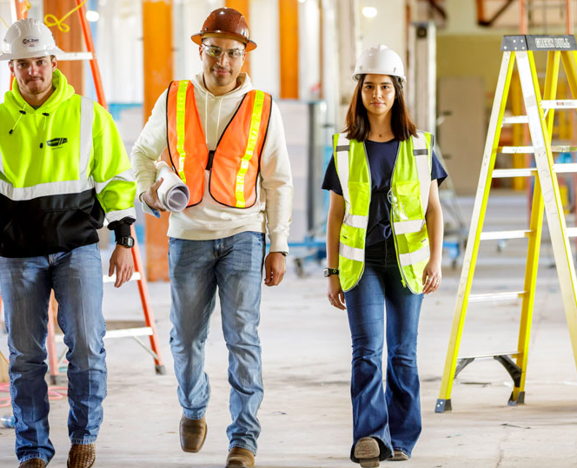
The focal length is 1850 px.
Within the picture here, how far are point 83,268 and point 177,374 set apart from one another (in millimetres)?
828

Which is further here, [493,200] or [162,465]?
[493,200]

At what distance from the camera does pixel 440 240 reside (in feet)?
26.2

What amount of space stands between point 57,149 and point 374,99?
4.45ft

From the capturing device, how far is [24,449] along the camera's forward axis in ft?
25.7

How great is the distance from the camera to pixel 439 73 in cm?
4674

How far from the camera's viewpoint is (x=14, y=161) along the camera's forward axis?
302 inches

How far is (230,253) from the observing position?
7871 millimetres

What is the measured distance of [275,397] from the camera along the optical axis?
1070cm

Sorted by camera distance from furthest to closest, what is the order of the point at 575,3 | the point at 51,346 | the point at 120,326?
1. the point at 575,3
2. the point at 120,326
3. the point at 51,346

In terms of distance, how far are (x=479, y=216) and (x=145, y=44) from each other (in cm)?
1093

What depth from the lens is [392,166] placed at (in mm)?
7864

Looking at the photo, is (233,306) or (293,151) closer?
(233,306)

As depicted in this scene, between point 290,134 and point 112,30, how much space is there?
1071cm

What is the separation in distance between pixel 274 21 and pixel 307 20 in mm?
1461

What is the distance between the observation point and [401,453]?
26.5 feet

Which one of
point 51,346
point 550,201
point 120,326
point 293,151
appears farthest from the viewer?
point 293,151

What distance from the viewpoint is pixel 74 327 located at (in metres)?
7.75

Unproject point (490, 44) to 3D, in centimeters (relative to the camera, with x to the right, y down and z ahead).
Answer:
(522, -489, 4765)

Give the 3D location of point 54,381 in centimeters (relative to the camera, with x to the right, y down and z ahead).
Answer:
(-144, 91, 1140)

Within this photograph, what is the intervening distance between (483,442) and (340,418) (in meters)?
1.24

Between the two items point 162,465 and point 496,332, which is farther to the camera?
point 496,332

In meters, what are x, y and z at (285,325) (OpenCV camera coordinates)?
(-0.03, 0.76, 15.42)
